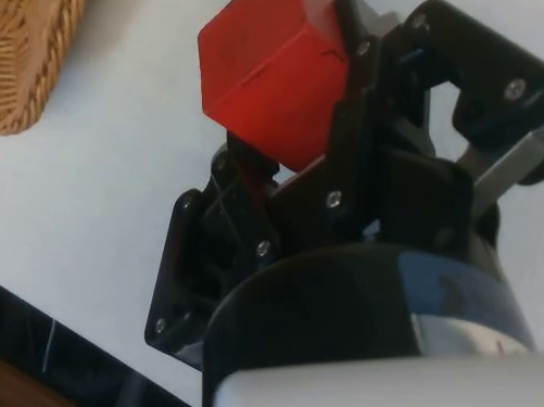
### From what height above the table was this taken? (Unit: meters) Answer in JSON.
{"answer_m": 0.354}

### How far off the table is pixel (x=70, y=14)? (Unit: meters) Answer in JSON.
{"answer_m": 0.059}

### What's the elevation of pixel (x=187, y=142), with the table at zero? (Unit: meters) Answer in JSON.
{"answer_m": 0.000}

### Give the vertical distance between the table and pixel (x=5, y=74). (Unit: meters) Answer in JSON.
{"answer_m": 0.030}

